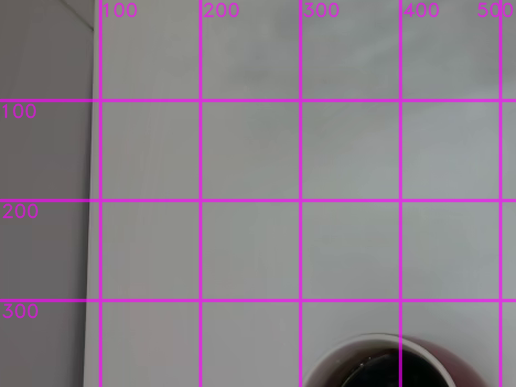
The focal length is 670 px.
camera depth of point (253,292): 453 mm
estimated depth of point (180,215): 510 mm
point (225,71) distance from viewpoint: 547 mm
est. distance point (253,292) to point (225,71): 192 mm
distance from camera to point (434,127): 438 mm
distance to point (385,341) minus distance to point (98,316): -194 mm
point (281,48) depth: 529 mm
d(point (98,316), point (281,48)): 251 mm
